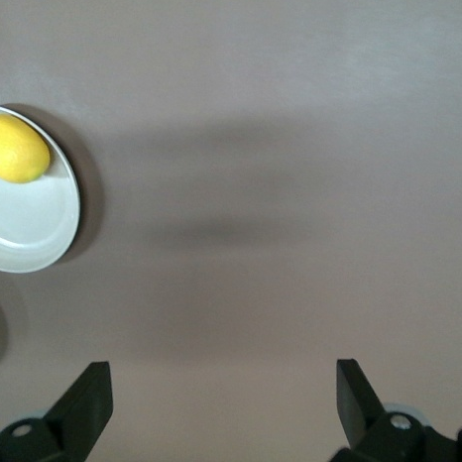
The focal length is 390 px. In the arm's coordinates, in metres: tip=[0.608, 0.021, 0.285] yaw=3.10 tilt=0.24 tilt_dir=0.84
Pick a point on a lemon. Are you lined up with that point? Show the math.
Lemon: at (6, 145)
Spot straight below the gripper: (276, 204)
Offset right in the picture ≈ -0.272 m
Offset up in the picture ≈ 0.072 m
Picture right, in the arm's axes = (cos(yaw), sin(yaw)) = (cos(3.10), sin(3.10)) = (-0.999, 0.042)
Picture up, in the arm's axes = (-sin(yaw), cos(yaw)) = (-0.042, -0.999)
Move = offset right × picture right + offset up × picture up = -0.272 × (-0.999, 0.042) + 0.072 × (-0.042, -0.999) = (0.269, -0.083) m
Target = tip + move = (0.608, 0.021) + (0.269, -0.083) = (0.877, -0.062) m
Length of the move = √(0.269² + (-0.083)²) = 0.282 m
Lined up (within 0.02 m)? 0.282 ≥ 0.02, so no
